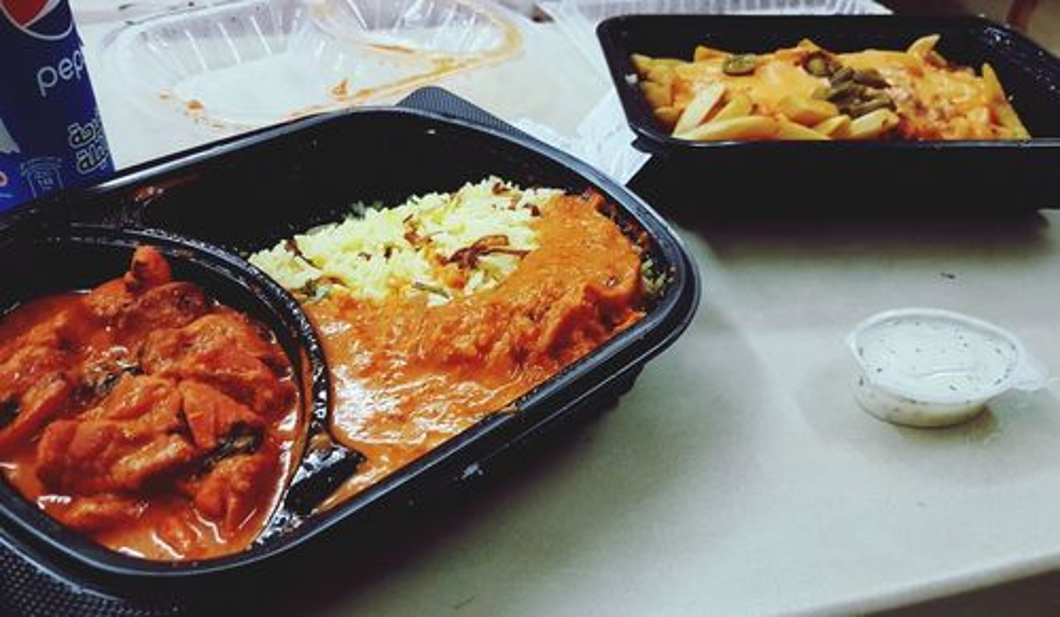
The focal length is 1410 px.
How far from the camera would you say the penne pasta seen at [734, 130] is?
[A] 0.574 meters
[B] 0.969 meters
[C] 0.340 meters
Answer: A
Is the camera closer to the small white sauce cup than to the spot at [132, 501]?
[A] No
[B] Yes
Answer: A
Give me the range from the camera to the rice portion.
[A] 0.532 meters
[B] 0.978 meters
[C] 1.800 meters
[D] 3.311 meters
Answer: A
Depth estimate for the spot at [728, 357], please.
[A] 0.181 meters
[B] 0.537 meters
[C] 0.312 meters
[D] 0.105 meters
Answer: B
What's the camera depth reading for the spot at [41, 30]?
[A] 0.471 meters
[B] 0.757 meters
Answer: A
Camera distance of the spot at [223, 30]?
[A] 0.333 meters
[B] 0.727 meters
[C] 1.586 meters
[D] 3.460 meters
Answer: B
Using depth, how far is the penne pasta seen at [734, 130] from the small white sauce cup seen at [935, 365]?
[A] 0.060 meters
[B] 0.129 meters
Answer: B
